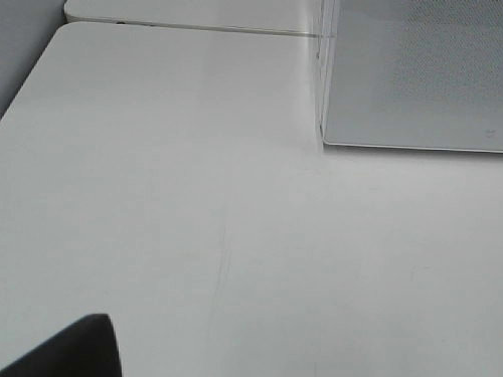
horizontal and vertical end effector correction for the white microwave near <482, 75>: Right: 6 inches; up: 1 inch
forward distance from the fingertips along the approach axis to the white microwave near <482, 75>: 15 inches
